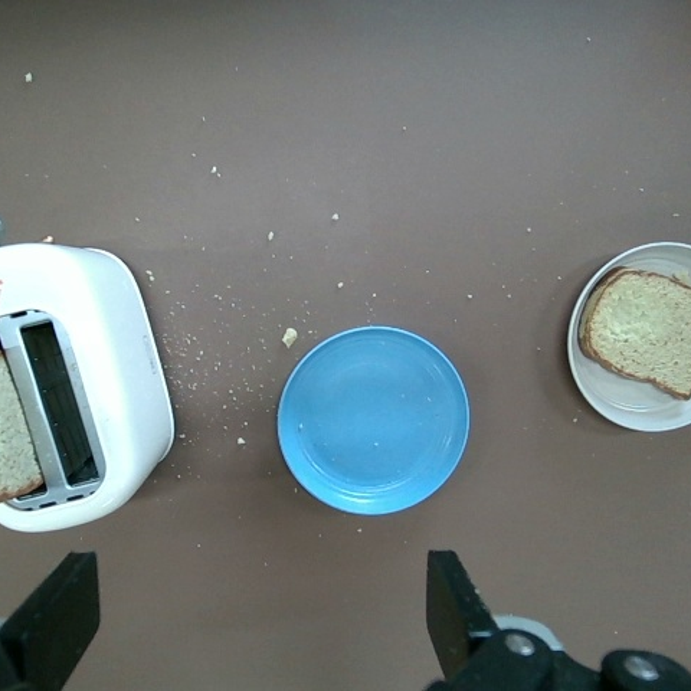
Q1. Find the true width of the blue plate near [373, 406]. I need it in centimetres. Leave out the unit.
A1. 19.7

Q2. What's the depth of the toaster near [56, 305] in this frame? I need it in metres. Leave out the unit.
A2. 0.410

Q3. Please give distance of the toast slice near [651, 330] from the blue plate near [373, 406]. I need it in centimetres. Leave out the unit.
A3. 29.8

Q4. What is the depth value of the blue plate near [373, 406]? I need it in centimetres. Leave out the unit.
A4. 58.7

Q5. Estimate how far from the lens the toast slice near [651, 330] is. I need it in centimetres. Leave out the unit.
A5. 57.3

